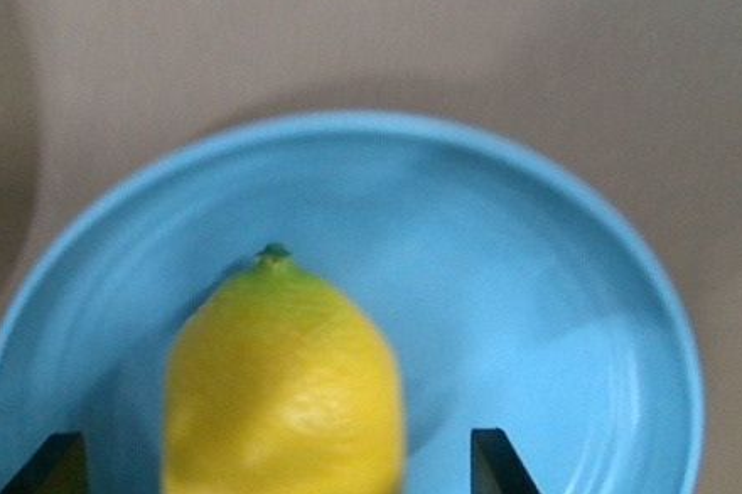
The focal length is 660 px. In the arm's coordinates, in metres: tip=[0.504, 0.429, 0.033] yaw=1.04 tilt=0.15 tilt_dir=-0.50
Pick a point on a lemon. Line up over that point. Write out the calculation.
Lemon: at (284, 452)
Going straight down, the gripper lands at: (281, 439)
Error right in the image ≈ 0.001 m
Error up in the image ≈ 0.011 m
Image right, in the arm's axes = (cos(yaw), sin(yaw)) = (cos(1.04), sin(1.04)) = (0.506, 0.862)
Image up, in the arm's axes = (-sin(yaw), cos(yaw)) = (-0.862, 0.506)
Move = error right · image right + error up · image up = 0.001 · (0.506, 0.862) + 0.011 · (-0.862, 0.506) = (-0.009, 0.006) m
Target = tip + move = (0.504, 0.429) + (-0.009, 0.006) = (0.495, 0.435) m
Distance to move = √((-0.009)² + 0.006²) = 0.011 m
Already lined up (within 0.02 m)? 0.011 < 0.02, so yes
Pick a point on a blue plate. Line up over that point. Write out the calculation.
Blue plate: at (528, 312)
Going straight down, the gripper lands at: (281, 439)
Error right in the image ≈ 0.068 m
Error up in the image ≈ 0.022 m
Image right, in the arm's axes = (cos(yaw), sin(yaw)) = (cos(1.04), sin(1.04)) = (0.506, 0.862)
Image up, in the arm's axes = (-sin(yaw), cos(yaw)) = (-0.862, 0.506)
Move = error right · image right + error up · image up = 0.068 · (0.506, 0.862) + 0.022 · (-0.862, 0.506) = (0.015, 0.070) m
Target = tip + move = (0.504, 0.429) + (0.015, 0.070) = (0.519, 0.499) m
Distance to move = √(0.015² + 0.070²) = 0.072 m
Already lined up (within 0.02 m)? 0.072 ≥ 0.02, so no
